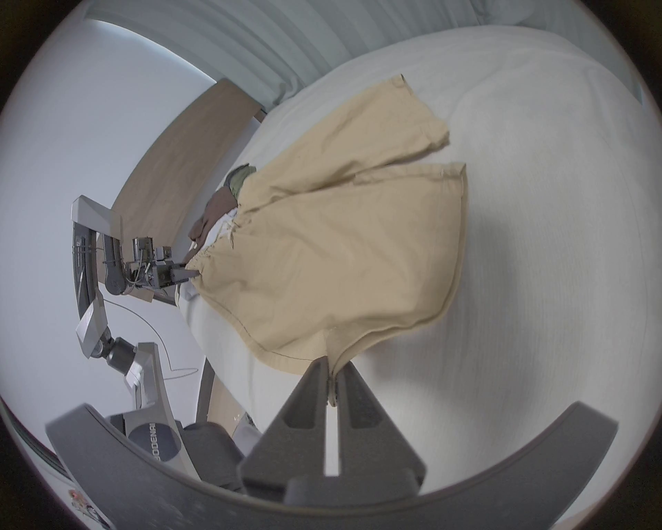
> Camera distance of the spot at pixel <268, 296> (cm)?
22.0
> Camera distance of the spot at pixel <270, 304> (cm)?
21.1
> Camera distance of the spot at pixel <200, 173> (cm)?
83.3
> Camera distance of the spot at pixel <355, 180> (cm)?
20.7
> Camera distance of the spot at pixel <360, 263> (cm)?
16.3
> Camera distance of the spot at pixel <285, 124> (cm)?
60.0
